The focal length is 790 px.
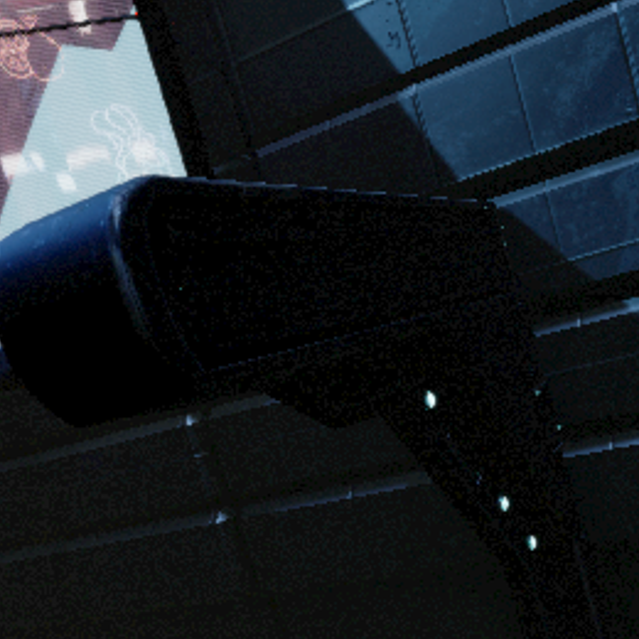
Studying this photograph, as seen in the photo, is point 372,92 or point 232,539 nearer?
point 372,92

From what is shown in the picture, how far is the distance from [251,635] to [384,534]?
2.06 metres

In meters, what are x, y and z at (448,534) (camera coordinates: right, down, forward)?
(1.04, 1.72, 6.05)

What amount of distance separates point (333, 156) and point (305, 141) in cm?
26

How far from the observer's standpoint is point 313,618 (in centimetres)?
710

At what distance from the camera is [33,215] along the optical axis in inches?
323

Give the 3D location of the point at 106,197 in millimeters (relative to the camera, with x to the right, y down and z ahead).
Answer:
(-606, -348, 2601)

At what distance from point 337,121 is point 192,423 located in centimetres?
295

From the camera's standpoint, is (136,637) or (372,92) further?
(136,637)

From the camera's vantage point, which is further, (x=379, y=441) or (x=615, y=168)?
(x=379, y=441)

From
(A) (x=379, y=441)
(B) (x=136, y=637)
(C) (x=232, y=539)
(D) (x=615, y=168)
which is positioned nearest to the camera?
(D) (x=615, y=168)

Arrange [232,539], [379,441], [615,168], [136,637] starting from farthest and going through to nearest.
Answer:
[136,637] > [232,539] > [379,441] > [615,168]

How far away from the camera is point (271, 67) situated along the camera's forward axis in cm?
665

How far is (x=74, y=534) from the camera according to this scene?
8524 millimetres

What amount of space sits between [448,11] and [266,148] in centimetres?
176

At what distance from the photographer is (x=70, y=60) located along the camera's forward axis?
304 inches

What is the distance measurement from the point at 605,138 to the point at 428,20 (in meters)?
1.63

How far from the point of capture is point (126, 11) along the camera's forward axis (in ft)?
24.0

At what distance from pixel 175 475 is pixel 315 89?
141 inches

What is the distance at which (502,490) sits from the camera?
4.87 meters

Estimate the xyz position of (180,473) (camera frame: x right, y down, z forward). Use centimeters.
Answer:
(-119, 142, 740)

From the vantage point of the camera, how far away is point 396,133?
5913mm

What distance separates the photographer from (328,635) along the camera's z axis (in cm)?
704
